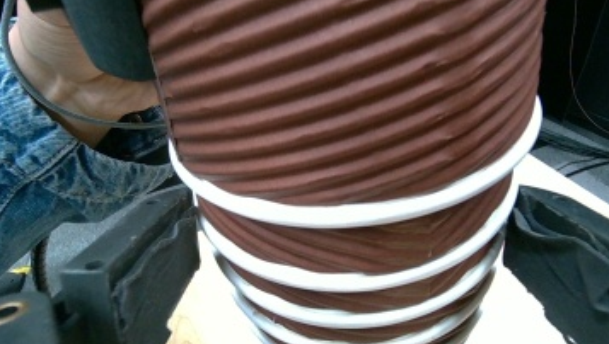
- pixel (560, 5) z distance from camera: 120.6cm
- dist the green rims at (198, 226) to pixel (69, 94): not visible
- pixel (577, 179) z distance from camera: 132.4cm
